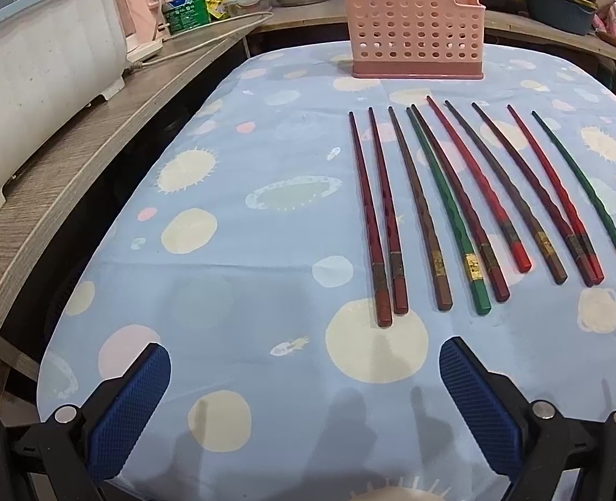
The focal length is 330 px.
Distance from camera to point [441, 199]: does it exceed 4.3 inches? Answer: yes
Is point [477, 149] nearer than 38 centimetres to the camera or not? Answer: yes
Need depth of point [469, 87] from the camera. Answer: Roughly 33.9 centimetres.
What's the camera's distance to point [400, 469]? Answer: It's roughly 12.1 centimetres from the lens.
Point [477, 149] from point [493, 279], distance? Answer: About 14.1 centimetres apart.
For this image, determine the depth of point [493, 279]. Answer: Estimated at 17.3 centimetres.
